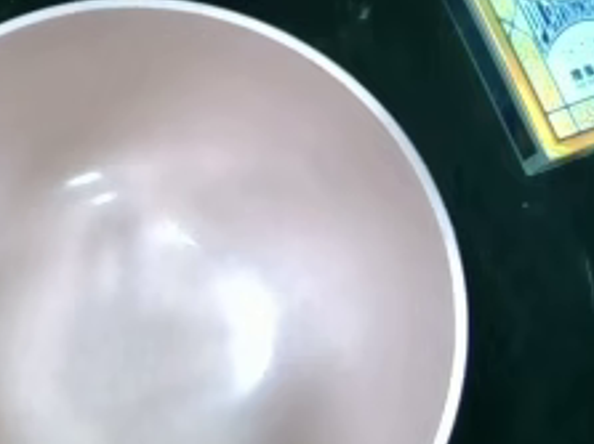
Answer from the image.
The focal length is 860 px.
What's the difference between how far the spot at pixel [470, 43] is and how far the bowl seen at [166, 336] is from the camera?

39 mm

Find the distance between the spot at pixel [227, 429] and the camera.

248 mm

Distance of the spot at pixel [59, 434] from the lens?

241 mm

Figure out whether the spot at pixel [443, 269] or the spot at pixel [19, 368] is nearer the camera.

the spot at pixel [443, 269]

